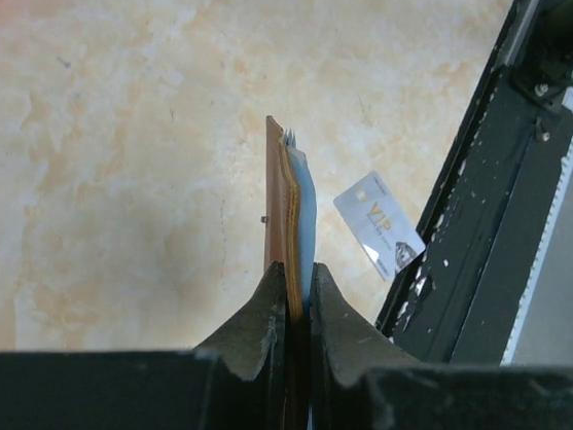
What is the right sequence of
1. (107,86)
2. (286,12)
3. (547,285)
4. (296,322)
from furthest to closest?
1. (547,285)
2. (286,12)
3. (107,86)
4. (296,322)

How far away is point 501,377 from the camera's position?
33 mm

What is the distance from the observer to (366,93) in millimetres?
409

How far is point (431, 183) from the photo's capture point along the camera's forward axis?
417mm

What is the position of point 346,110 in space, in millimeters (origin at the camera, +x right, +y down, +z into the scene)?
(54, -94, 398)

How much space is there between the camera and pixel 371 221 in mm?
387

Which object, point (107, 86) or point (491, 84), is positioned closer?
point (107, 86)

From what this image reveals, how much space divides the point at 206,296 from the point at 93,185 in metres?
0.11

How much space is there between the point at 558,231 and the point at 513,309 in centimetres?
10.8

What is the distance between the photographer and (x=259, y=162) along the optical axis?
361 mm

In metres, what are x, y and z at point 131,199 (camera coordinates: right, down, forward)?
(-0.111, -0.011, 0.323)

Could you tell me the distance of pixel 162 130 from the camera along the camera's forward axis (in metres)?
0.34

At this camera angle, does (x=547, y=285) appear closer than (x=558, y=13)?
Yes

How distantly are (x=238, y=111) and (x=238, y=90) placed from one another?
0.02m

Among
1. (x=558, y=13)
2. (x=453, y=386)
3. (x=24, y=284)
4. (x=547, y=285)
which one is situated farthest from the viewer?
(x=558, y=13)

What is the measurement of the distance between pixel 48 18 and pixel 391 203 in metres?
0.31

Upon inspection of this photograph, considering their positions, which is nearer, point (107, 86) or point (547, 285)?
point (107, 86)

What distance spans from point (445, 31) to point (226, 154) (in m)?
0.28

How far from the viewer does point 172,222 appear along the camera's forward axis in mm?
330

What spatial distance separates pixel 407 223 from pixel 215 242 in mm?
175

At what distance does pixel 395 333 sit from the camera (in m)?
0.38

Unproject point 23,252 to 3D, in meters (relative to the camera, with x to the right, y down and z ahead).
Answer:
(-0.172, 0.025, 0.294)

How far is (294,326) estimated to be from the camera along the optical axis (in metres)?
0.11
